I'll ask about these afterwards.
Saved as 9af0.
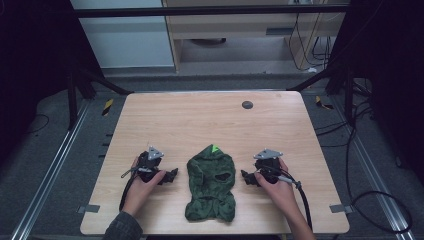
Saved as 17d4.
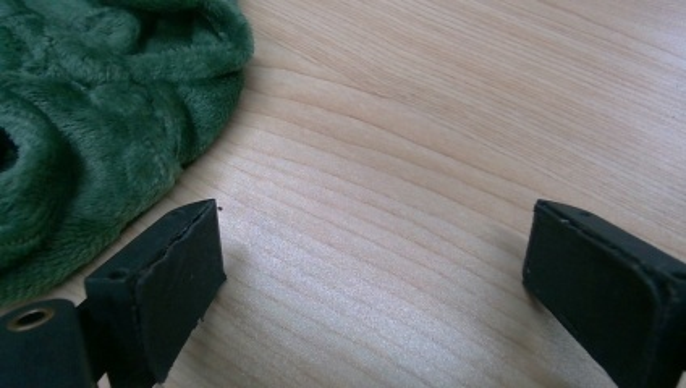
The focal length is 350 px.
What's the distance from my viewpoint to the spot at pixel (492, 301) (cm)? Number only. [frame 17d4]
9.4
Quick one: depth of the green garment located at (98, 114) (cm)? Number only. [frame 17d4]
10.3
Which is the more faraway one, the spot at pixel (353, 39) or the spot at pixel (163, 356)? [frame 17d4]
spot at pixel (353, 39)
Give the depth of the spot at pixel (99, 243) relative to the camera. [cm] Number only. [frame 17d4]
9.7
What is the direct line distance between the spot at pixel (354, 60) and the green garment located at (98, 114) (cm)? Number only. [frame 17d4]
9.0
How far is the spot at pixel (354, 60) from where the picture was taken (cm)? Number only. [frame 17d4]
13.9
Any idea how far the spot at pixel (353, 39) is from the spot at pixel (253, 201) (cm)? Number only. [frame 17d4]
8.2
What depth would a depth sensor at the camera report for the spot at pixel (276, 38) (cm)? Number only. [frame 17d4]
14.6
